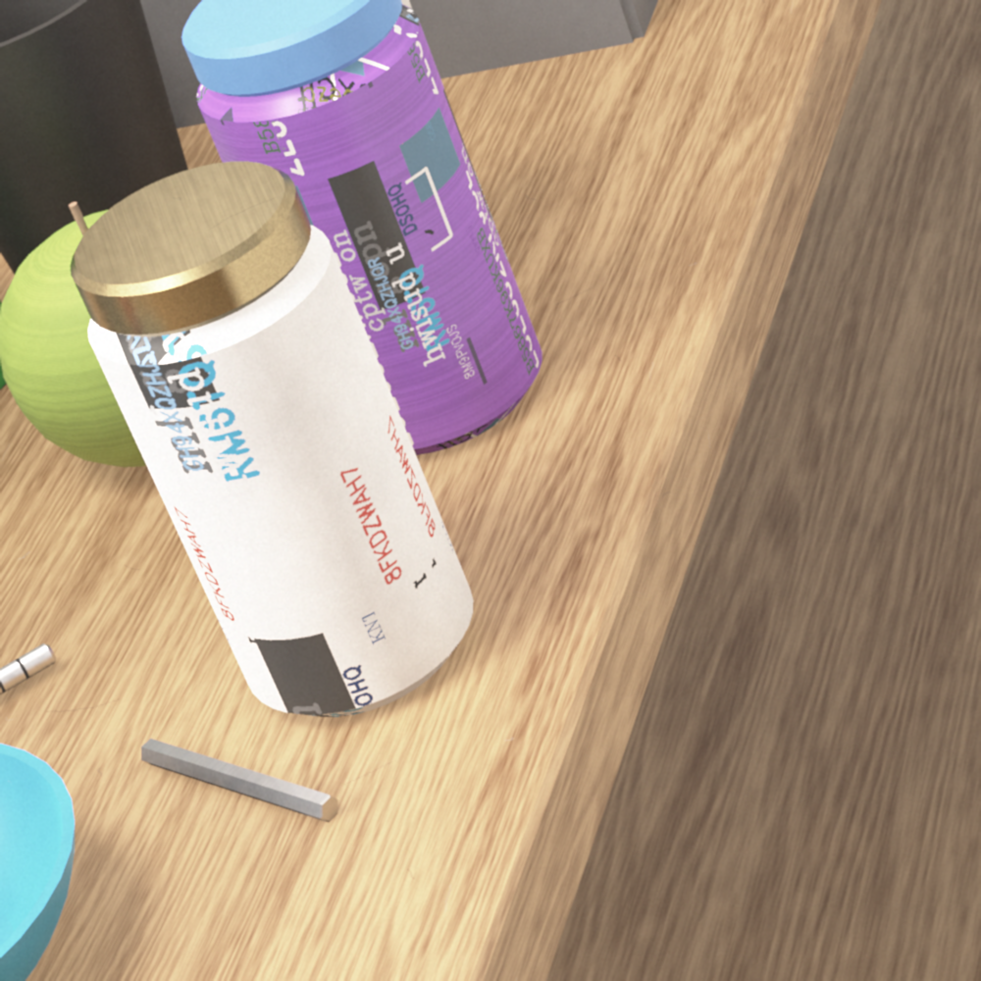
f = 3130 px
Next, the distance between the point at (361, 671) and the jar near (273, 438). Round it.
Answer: 7 cm
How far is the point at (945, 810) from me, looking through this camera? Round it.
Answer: 186 cm
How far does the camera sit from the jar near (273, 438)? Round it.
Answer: 75 cm
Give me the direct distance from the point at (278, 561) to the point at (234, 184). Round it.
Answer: 9 cm
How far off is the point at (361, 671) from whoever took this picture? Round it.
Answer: 79 cm
